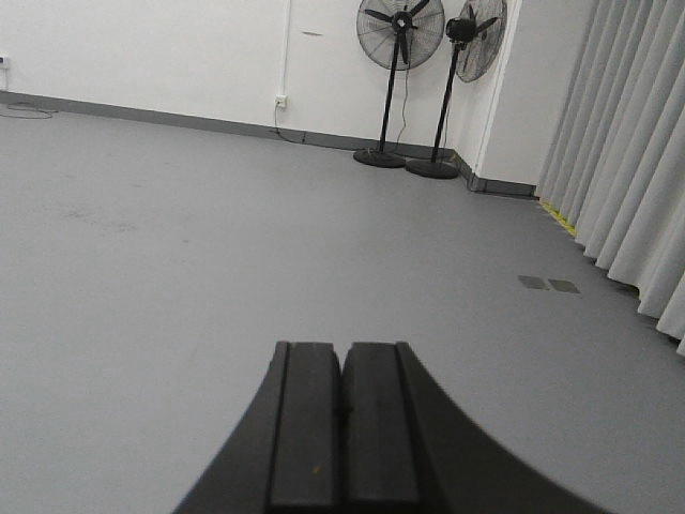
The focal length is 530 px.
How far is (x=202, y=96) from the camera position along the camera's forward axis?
155.27 inches

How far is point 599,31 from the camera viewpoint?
9.578 ft

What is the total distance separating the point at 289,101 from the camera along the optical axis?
3.971 m

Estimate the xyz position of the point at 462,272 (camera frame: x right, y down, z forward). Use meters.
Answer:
(0.528, 0.150, 2.322)

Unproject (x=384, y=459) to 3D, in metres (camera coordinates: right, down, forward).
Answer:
(0.008, 0.040, 0.097)

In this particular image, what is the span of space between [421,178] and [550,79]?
0.977 m

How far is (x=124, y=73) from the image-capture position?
3.870 metres

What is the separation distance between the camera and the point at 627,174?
2.363m

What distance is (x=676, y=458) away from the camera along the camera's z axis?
1.430 meters

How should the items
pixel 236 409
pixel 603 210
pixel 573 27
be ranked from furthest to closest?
pixel 573 27 > pixel 603 210 > pixel 236 409

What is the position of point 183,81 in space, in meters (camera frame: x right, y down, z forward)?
(-1.159, -1.144, 3.899)

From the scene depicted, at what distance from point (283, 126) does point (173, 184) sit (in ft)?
4.511

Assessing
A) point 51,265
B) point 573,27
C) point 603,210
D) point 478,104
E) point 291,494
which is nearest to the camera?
point 291,494

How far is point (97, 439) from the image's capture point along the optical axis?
1.256 meters

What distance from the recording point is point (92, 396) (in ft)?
4.521

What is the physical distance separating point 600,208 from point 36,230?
253.0 cm

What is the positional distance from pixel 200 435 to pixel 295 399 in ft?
4.329

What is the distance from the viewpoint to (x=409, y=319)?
190.8 centimetres

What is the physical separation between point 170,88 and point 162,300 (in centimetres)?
255.1

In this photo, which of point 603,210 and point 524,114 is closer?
point 603,210

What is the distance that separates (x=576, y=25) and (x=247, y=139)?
2278mm

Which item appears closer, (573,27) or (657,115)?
(657,115)

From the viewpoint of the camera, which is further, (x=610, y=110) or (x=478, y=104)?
(x=478, y=104)
